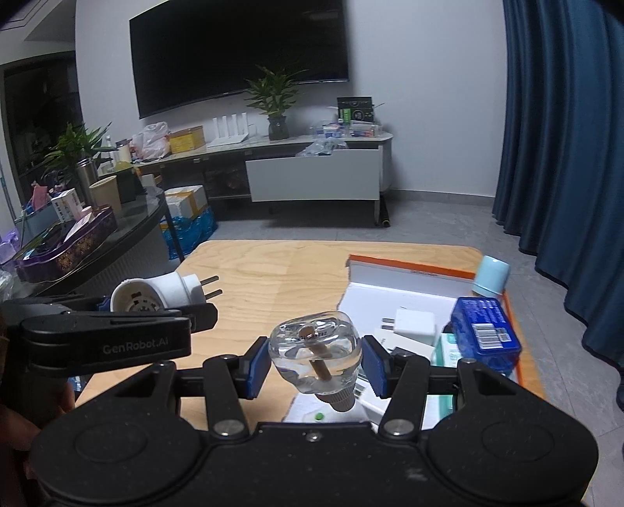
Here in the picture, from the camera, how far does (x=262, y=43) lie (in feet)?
3.74

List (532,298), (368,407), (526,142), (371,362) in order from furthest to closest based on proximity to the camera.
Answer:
1. (526,142)
2. (532,298)
3. (368,407)
4. (371,362)

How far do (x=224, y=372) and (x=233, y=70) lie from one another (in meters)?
1.67

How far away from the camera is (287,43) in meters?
1.14

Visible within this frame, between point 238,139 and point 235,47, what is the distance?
21.47 inches

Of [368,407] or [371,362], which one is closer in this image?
[371,362]

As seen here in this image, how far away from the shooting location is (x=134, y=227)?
56.5 cm

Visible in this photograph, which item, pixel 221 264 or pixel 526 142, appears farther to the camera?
pixel 526 142

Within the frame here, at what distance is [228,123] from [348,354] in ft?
5.53

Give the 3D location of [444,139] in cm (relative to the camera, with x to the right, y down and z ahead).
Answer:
(71.3, -74.4, 137.6)

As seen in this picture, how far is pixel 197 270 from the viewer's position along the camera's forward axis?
0.50 metres

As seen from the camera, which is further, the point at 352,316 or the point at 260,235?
the point at 260,235

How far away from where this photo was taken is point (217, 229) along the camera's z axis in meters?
1.49

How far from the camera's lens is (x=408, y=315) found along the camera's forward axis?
325mm

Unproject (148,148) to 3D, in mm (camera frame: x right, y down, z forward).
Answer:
(-932, -698, 1316)

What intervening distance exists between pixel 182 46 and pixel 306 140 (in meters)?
1.01

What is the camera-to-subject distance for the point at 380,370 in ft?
0.32

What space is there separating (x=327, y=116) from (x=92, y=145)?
3.873 ft

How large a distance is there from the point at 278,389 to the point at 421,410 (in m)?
0.25

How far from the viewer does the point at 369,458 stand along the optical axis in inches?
1.86

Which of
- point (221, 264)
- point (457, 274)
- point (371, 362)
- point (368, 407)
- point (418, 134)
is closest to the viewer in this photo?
point (371, 362)

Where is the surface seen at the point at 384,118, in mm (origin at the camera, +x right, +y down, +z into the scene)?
(370, -840, 1378)

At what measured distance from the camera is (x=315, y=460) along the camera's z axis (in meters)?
0.05
